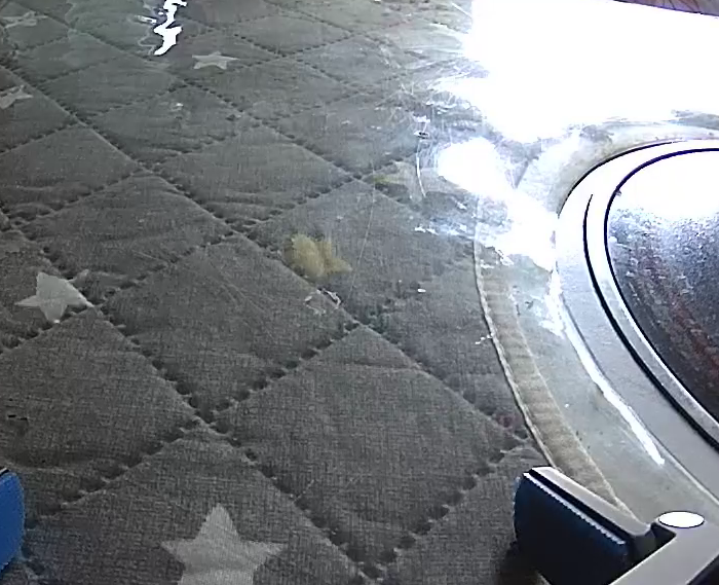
<question>What's the depth of the point at (354,444) in this frame? A rough figure will do. Don't use digits.</question>
<answer>Eighteen centimetres.</answer>
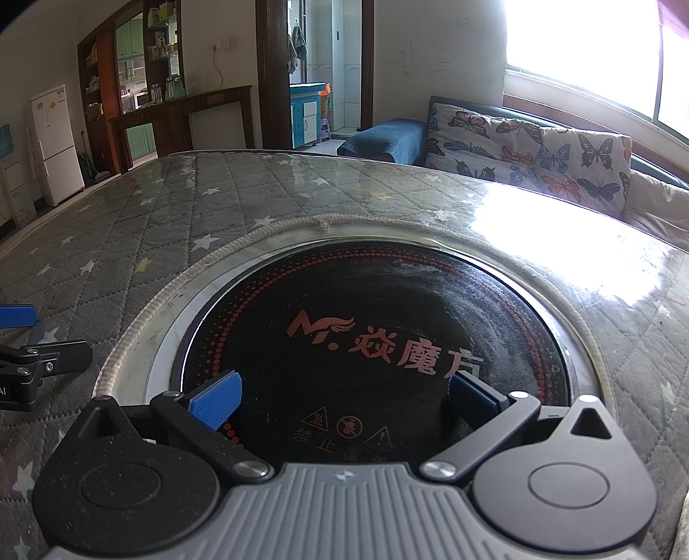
<question>What's the depth of the point at (496,326) in this frame? A rough figure will do. Don't use digits.</question>
<answer>Twenty centimetres.</answer>
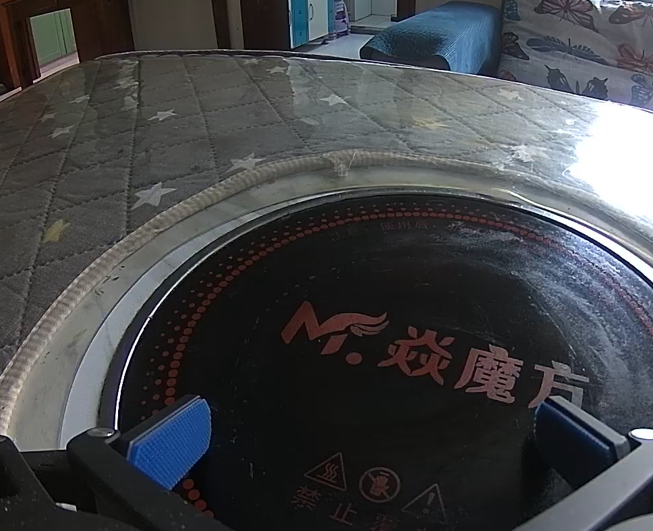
<question>What's the depth of the point at (552,274) in this frame? A rough figure will do. Don't use digits.</question>
<answer>Twenty-one centimetres.</answer>
